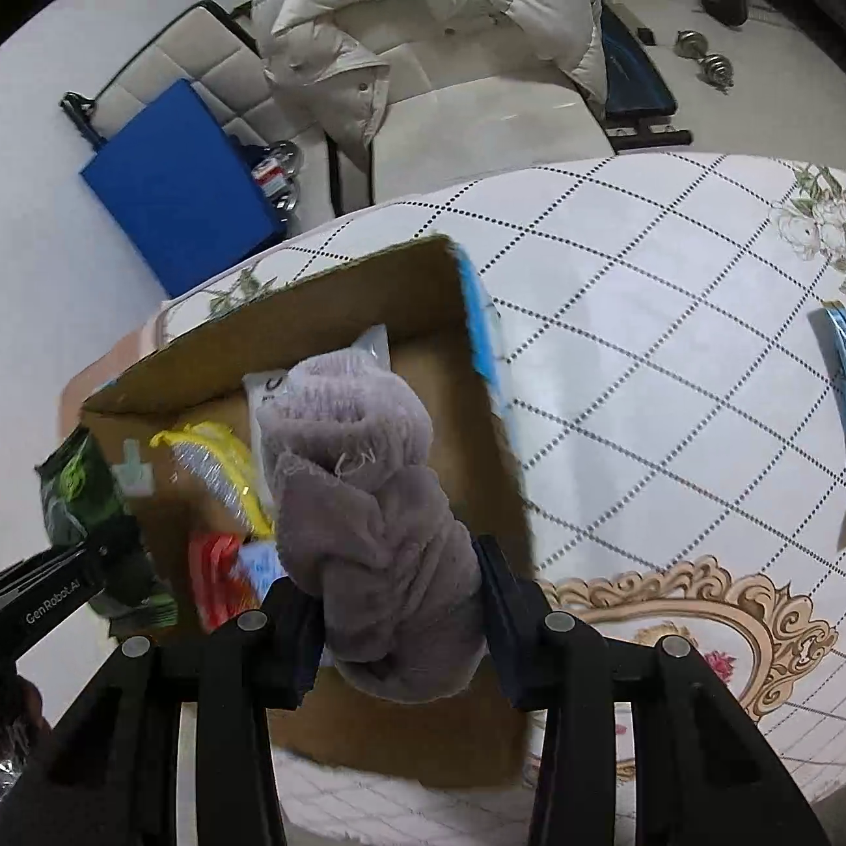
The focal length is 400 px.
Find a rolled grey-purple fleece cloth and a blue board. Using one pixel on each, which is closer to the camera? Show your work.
Rolled grey-purple fleece cloth: at (369, 522), depth ~ 9.0 cm
Blue board: at (179, 189), depth ~ 55.1 cm
Compare the depths: 9.0 < 55.1
Closer to the camera: rolled grey-purple fleece cloth
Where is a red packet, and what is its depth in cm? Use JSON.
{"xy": [215, 571], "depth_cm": 28.2}
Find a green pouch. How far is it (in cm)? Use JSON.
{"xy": [82, 489], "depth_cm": 16.7}
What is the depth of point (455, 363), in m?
0.241
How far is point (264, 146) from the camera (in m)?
0.658
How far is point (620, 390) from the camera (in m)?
0.213
